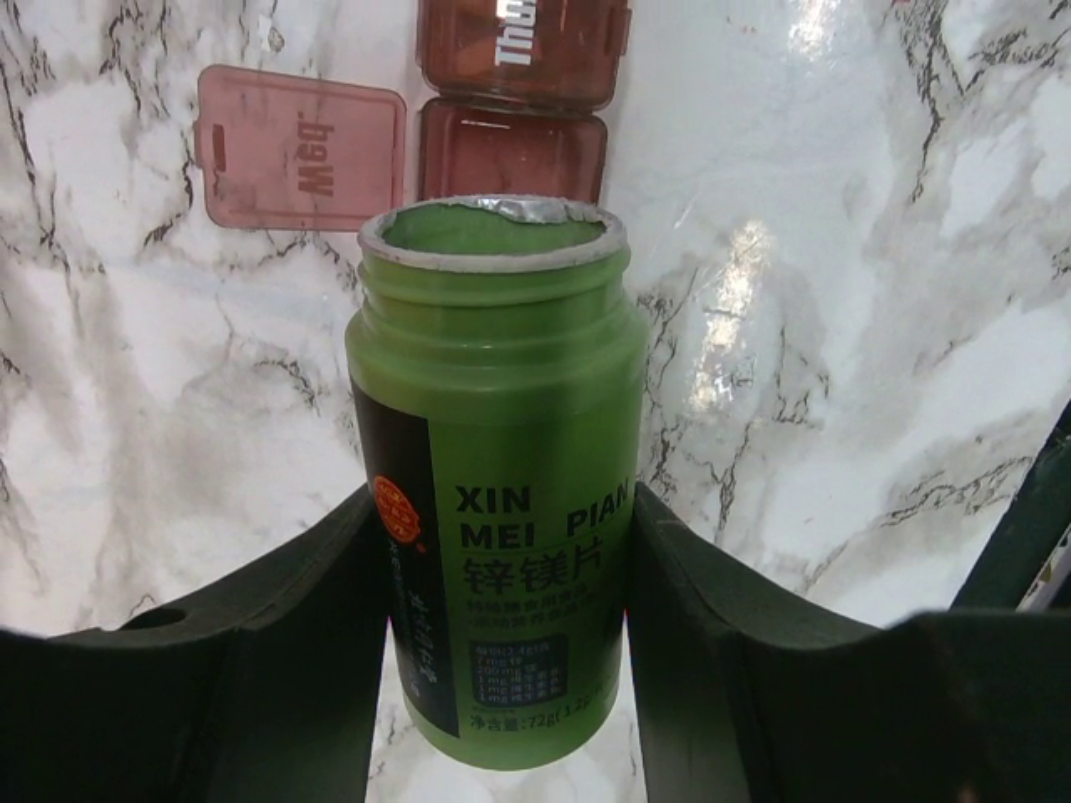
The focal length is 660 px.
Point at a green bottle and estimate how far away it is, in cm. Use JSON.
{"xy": [496, 338], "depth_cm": 8.8}
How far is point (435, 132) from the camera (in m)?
0.135
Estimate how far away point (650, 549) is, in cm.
10.1
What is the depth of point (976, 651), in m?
0.033
